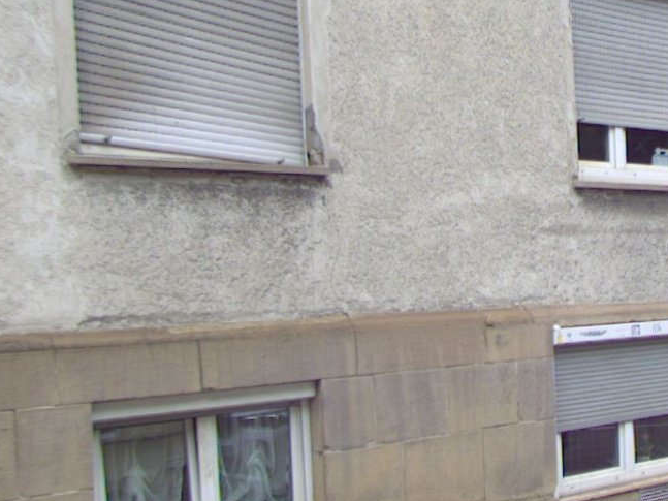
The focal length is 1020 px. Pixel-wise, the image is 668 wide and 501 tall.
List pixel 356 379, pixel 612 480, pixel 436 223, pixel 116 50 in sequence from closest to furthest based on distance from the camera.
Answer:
pixel 116 50 < pixel 356 379 < pixel 436 223 < pixel 612 480

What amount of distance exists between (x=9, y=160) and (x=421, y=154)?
8.84ft

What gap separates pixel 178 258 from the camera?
6399mm

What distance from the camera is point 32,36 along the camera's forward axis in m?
6.12

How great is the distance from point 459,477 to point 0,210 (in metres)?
3.40

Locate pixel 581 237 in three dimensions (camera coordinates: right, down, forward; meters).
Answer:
(1.98, -0.11, 8.05)

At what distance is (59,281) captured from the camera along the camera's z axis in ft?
20.0

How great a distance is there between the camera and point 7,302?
595 centimetres

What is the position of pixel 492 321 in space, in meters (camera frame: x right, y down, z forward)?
(1.17, 0.50, 7.44)

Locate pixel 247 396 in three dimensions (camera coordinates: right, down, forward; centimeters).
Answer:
(-53, 88, 660)

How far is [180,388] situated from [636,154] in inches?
245

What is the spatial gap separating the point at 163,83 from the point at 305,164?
3.20 ft

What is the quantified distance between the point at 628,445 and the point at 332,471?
2864 millimetres

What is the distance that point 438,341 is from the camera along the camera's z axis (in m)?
7.18

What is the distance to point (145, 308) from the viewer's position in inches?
248

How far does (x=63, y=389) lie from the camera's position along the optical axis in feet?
19.5

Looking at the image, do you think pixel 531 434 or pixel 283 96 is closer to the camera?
pixel 283 96

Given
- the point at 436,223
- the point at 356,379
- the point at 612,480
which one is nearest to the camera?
the point at 356,379

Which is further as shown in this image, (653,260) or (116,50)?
(653,260)

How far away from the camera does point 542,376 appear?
7.65 metres

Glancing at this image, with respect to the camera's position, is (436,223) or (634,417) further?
(634,417)

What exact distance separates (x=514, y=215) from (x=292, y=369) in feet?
7.22

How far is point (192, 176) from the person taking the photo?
6.48 metres
